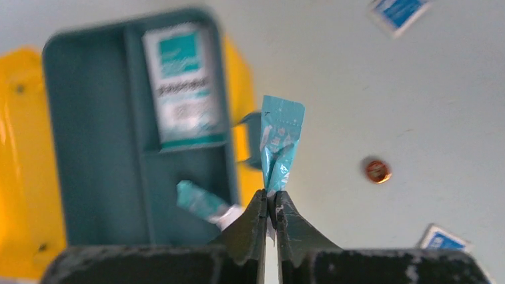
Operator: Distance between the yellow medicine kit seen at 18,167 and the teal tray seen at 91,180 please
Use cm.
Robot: 12 cm
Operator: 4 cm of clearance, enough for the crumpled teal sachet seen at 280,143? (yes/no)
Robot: Yes
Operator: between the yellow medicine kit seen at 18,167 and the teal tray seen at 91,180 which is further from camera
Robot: The yellow medicine kit
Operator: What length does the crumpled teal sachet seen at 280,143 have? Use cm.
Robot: 4 cm
